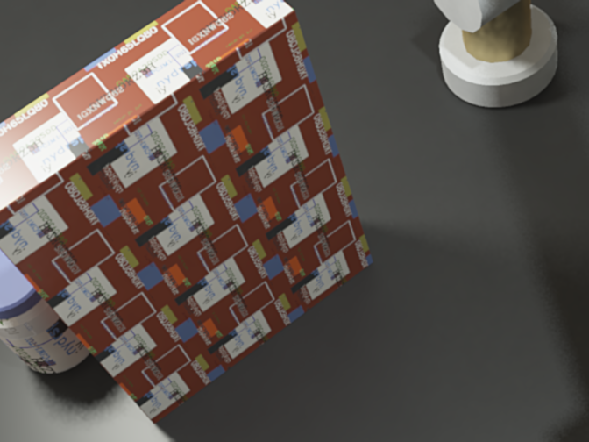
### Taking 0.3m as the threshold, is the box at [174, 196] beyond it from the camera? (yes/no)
yes

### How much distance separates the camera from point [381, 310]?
0.736m

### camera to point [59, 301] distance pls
0.580m

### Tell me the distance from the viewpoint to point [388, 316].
0.731m

